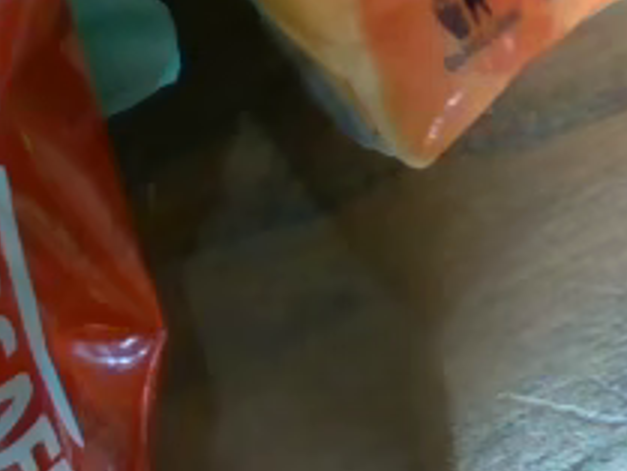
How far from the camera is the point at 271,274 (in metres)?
0.102

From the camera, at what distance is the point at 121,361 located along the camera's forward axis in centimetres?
8.8

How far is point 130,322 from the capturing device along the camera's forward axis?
3.43 inches

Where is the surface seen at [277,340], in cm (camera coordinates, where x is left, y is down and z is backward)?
(0.4, 1.1, -10.3)

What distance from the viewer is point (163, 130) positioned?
99mm

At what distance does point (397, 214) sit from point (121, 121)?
0.098 ft

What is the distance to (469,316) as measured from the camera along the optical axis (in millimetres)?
103

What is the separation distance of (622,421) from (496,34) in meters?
0.053

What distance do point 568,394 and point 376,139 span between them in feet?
0.144

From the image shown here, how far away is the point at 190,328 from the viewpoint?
102mm

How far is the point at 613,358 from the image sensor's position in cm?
10.4

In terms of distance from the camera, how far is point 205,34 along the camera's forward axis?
0.098 m

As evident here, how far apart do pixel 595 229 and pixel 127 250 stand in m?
0.048

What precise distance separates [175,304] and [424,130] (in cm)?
4.0

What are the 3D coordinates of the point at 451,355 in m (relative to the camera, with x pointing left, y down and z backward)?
(-0.014, 0.013, -0.104)

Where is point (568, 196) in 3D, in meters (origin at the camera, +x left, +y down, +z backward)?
(-0.026, -0.004, -0.102)

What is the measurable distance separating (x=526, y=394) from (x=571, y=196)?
2.1 centimetres

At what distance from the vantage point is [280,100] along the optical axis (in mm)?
99
